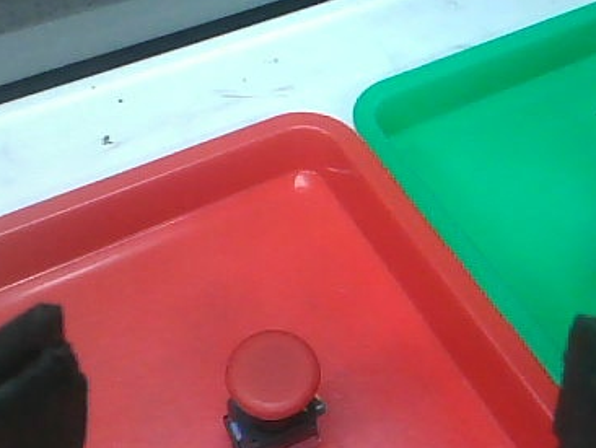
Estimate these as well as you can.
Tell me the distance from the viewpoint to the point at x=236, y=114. Approx. 51.6 centimetres
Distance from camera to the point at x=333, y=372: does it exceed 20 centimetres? Yes
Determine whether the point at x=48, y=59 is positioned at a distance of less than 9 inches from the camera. No
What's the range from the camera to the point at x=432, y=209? Approx. 44.2 centimetres
